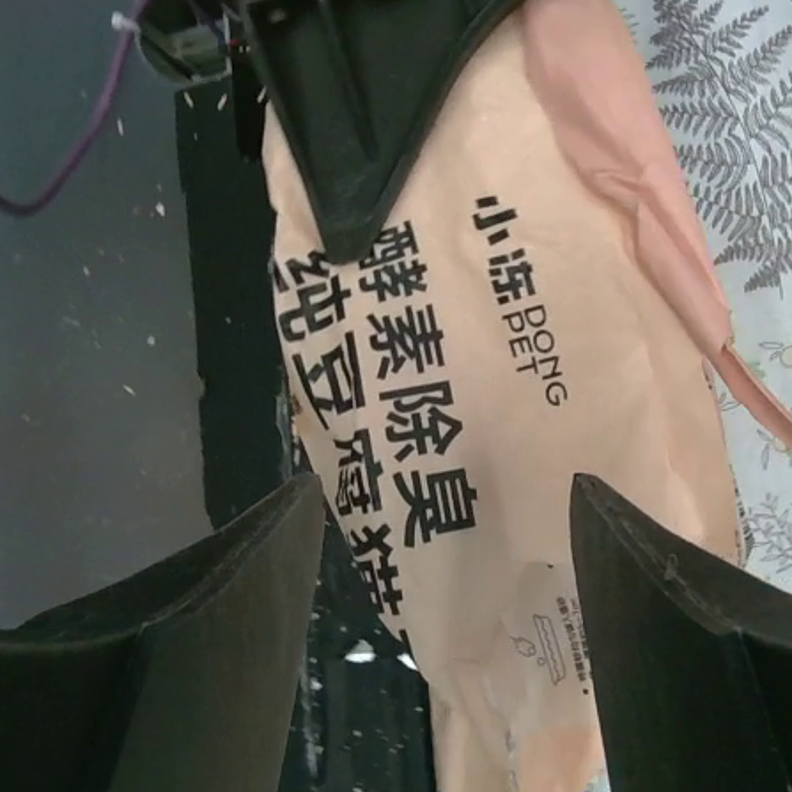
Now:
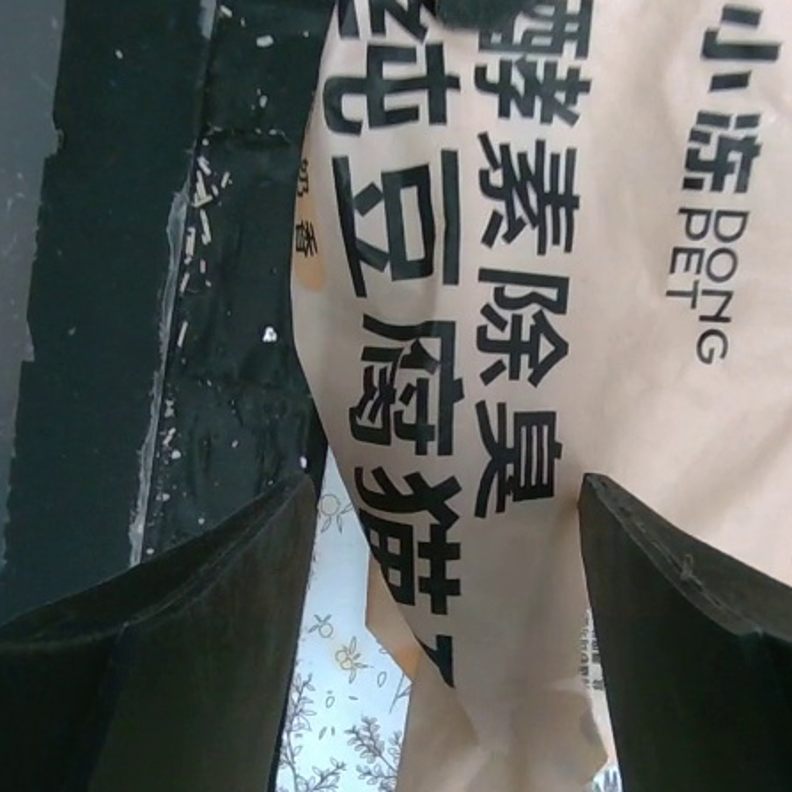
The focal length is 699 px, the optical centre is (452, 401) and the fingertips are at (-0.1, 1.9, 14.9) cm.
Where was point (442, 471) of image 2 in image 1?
[378, 521]
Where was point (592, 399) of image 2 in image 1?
[488, 453]
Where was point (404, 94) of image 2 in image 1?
[325, 309]
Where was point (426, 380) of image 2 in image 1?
[358, 467]
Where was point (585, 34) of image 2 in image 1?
[413, 240]
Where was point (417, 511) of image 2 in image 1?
[371, 549]
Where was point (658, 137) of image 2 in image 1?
[474, 280]
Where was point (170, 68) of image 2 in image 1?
[259, 319]
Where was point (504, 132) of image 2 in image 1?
[384, 309]
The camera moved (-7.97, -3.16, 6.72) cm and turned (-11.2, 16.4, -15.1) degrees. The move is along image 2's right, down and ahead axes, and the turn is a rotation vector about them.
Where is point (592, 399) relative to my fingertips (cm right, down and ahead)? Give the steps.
Same point in image 1: (488, 453)
Lens distortion: small
With the camera's turn undone = (488, 453) rotated by (11.2, -16.4, 15.1) degrees = (289, 297)
Shift in x = 289 − 592 = -303 px
Pixels from centre = 289 − 452 = -163 px
Depth = (focal length × move right − pixels from centre × move ahead) / shift = (699 × (-7.97) − (-163) × 6.72) / (-303) = (-5571.03 − (-1095.36)) / (-303) = -4475.67 / (-303) = 14.8 cm
Right of the camera = (x − centre x) × depth / focal length = (592 − 452) × 14.8 / 699 = 3.0 cm
Down from the camera = (y − centre y) × depth / focal length = (399 − 401) × 14.8 / 699 = 0.0 cm
From the fingertips = (right, down, depth) − fingertips = (3.0, 0.0, 14.8) − (-0.1, 1.9, 14.9) = (3.1, -1.9, -0.1) cm
Would closing now pinch that exact spot? maybe
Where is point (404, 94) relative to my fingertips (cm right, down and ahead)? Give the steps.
Same point in image 1: (325, 309)
Lens distortion: small
With the camera's turn undone = (325, 309) rotated by (11.2, -16.4, 15.1) degrees = (143, 84)
Shift in x = 143 − 404 = -261 px
Pixels from centre = 143 − 452 = -309 px
Depth = (focal length × move right − pixels from centre × move ahead) / shift = (699 × (-7.97) − (-309) × 6.72) / (-261) = (-5571.03 − (-2076.48)) / (-261) = -3494.55 / (-261) = 13.4 cm
Right of the camera = (x − centre x) × depth / focal length = (404 − 452) × 13.4 / 699 = -0.9 cm
Down from the camera = (y − centre y) × depth / focal length = (94 − 401) × 13.4 / 699 = -5.9 cm
From the fingertips = (right, down, depth) − fingertips = (-0.9, -5.9, 13.4) − (-0.1, 1.9, 14.9) = (-0.8, -7.8, -1.5) cm
Would closing now pinch that exact spot? no
